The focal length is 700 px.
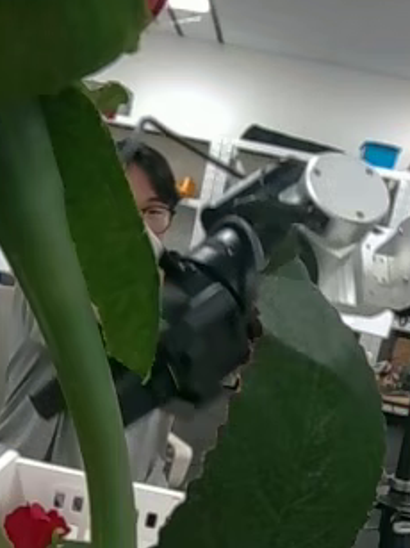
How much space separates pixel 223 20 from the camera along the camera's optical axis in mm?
5309

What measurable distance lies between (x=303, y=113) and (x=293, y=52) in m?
0.45

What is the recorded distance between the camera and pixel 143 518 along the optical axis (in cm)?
87.8

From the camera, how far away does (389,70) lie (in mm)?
5529

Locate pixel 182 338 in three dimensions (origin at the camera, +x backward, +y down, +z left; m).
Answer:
(-0.417, 0.039, 0.013)

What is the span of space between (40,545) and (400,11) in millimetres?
4389

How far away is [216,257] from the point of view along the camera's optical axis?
18.47 inches

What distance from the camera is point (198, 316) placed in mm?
430

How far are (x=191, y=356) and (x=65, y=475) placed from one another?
552 mm

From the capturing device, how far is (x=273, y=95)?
574.8cm

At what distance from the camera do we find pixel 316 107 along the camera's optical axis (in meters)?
5.70

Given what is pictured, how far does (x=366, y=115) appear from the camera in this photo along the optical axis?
18.546 feet

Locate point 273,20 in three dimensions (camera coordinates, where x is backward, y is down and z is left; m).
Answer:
(-5.096, -1.711, -0.467)

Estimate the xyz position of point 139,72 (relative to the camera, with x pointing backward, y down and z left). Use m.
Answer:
(-5.880, -1.589, 0.524)

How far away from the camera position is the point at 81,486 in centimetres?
88.6
